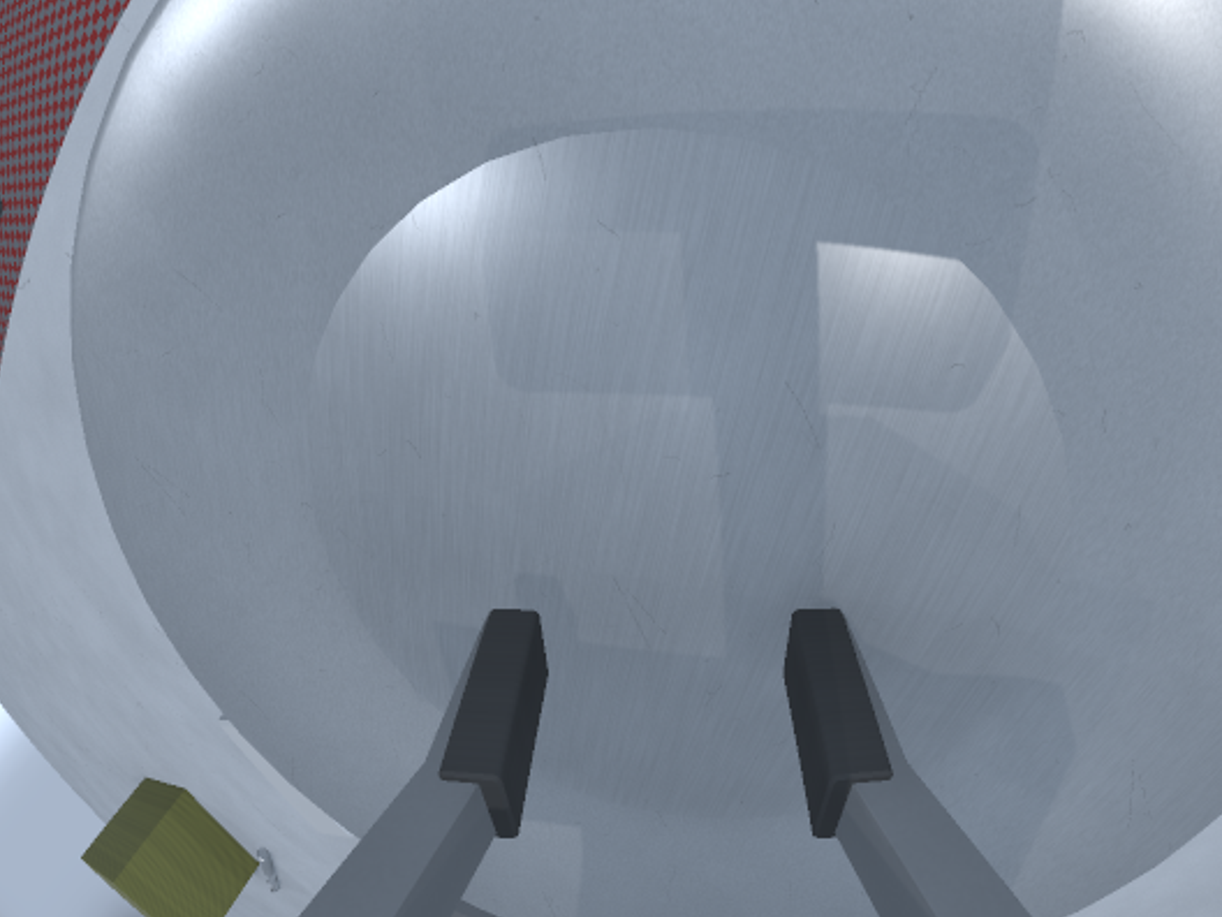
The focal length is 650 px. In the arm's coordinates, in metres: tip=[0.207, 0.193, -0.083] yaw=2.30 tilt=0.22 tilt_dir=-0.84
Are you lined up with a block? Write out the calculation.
Block: at (172, 862)
Spot straight below the gripper: (676, 613)
Error right in the picture ≈ -0.252 m
Error up in the picture ≈ -0.201 m
Picture right, in the arm's axes = (cos(yaw), sin(yaw)) = (cos(2.30), sin(2.30)) = (-0.666, 0.746)
Picture up, in the arm's axes = (-sin(yaw), cos(yaw)) = (-0.746, -0.666)
Move = error right × picture right + error up × picture up = -0.252 × (-0.666, 0.746) + (-0.201) × (-0.746, -0.666) = (0.318, -0.054) m
New position = tip + move = (0.207, 0.193) + (0.318, -0.054) = (0.525, 0.139) m
Distance to move = √(0.318² + (-0.054)²) = 0.323 m
Lined up (within 0.02 m)? 0.323 ≥ 0.02, so no
